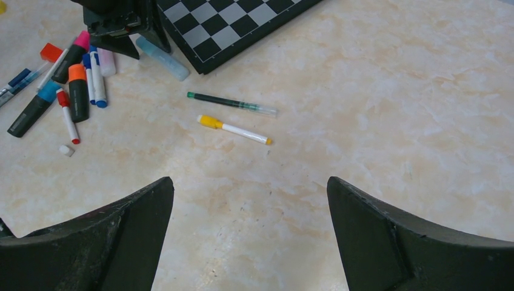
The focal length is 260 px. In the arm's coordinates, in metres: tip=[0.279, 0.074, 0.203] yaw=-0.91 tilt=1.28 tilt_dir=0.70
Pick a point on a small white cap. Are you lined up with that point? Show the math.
Small white cap: pixel (66, 151)
Spot straight below the gripper: (270, 225)
Error right in the picture ≈ -0.305 m
Error up in the picture ≈ 0.111 m
Picture right, in the arm's axes = (cos(yaw), sin(yaw)) = (cos(-0.91), sin(-0.91)) = (0.614, -0.790)
Picture up, in the arm's axes = (-sin(yaw), cos(yaw)) = (0.790, 0.614)
Move = error right × picture right + error up × picture up = -0.305 × (0.614, -0.790) + 0.111 × (0.790, 0.614) = (-0.100, 0.309) m
Goal = tip + move = (0.279, 0.074) + (-0.100, 0.309) = (0.179, 0.383) m
Length of the move = √((-0.100)² + 0.309²) = 0.325 m
Lined up (within 0.02 m)? 0.325 ≥ 0.02, so no
